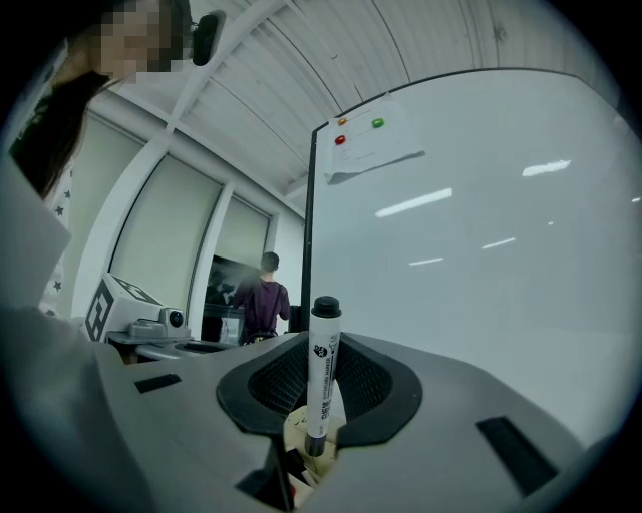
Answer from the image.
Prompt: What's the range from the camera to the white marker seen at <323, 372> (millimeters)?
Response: About 82 mm from the camera.

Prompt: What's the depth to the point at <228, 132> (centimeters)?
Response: Close to 125.1 cm.

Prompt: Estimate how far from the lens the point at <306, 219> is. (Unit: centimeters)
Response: Around 30.2 cm.

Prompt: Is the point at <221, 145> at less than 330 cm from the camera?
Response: yep

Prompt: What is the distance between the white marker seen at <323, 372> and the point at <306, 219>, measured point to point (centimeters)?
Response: roughly 26.6 cm

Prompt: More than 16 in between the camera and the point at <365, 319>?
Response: nope

